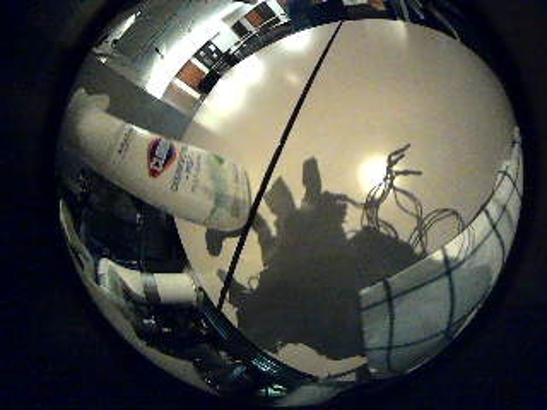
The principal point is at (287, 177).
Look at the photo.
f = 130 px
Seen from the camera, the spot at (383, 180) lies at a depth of 3.8 in.
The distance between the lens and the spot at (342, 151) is 4.9 in.
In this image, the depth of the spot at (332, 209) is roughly 4.4 in.
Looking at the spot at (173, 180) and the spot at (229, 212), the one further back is the spot at (229, 212).
